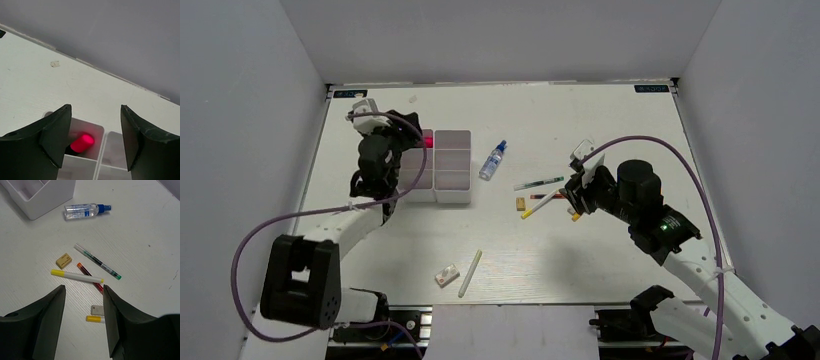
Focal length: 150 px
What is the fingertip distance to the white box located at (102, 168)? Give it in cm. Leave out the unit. 13.0
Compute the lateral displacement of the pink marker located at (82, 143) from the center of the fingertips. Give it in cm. left by 2.4
